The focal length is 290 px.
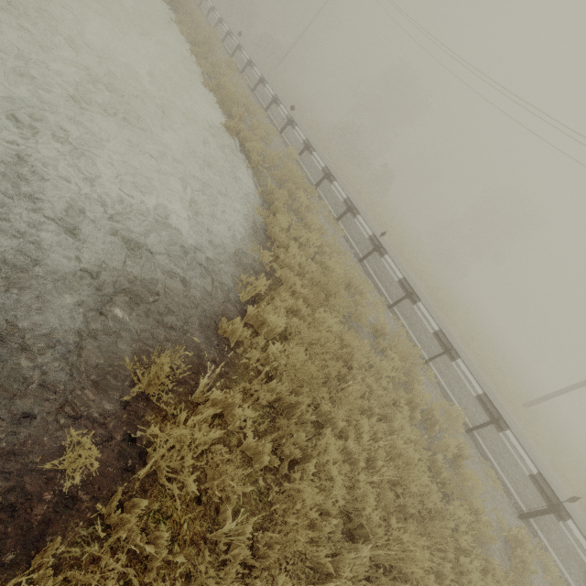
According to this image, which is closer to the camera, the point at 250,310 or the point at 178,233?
the point at 250,310

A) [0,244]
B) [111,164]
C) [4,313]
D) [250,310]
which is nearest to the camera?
[4,313]

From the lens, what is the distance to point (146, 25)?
11477mm

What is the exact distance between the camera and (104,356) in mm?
2771

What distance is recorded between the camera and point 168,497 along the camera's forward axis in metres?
2.42

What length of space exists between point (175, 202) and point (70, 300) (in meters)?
2.92

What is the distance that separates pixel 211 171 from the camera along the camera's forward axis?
7.15 meters

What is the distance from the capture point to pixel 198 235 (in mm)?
5090

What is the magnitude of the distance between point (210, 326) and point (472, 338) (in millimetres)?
18003

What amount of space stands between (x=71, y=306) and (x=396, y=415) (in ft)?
16.9

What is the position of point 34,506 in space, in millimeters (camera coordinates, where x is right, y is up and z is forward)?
(-1666, -1377, 1888)

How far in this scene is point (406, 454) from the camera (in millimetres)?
4352

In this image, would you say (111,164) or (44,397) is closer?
(44,397)

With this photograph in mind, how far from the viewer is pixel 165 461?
8.25ft

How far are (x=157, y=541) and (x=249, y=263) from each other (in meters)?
4.24

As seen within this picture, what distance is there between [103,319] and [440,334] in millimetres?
8714

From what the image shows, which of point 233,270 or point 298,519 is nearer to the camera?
point 298,519

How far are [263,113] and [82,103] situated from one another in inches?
419

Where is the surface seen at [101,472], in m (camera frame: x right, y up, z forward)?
(-1.46, -1.36, 2.22)

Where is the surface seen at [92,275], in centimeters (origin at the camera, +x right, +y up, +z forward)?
(-220, 20, 323)

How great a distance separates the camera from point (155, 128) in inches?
259

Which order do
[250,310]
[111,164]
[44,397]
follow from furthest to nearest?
[111,164] > [250,310] > [44,397]

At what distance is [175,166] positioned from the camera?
20.0 feet
